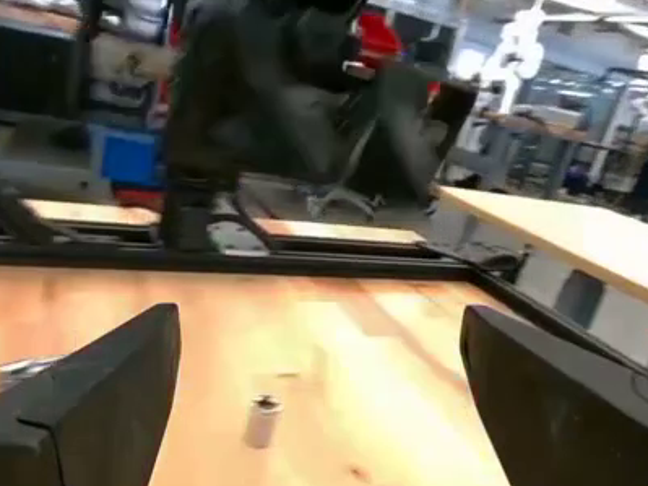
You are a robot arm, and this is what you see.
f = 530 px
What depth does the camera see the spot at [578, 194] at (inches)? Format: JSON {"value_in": 160.5}
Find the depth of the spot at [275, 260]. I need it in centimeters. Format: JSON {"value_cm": 55.2}
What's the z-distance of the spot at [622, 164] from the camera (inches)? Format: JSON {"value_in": 155.0}
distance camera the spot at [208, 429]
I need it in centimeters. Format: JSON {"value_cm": 30.8}
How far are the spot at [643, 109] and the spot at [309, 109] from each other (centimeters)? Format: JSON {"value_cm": 446.9}
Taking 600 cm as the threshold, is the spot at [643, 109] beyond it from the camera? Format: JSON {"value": false}
